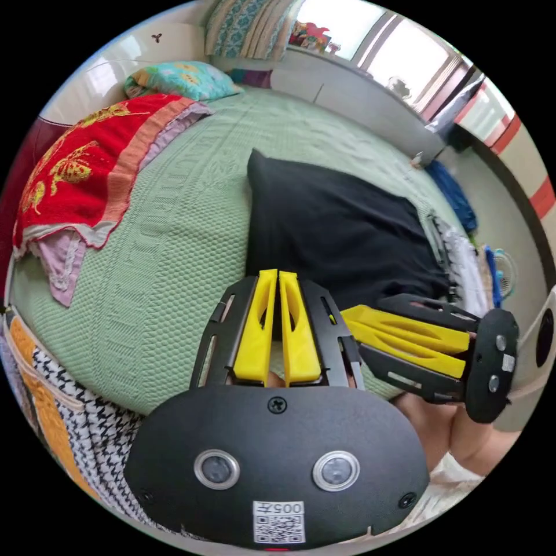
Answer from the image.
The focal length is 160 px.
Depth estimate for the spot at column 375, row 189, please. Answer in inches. around 13.9 inches
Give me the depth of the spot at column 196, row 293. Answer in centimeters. around 18.4 centimeters
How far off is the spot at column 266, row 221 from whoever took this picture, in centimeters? around 23.0 centimeters
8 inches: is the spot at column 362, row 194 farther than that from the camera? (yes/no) yes
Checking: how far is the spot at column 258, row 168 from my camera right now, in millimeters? around 259 millimeters
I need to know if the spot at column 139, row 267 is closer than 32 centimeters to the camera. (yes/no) yes
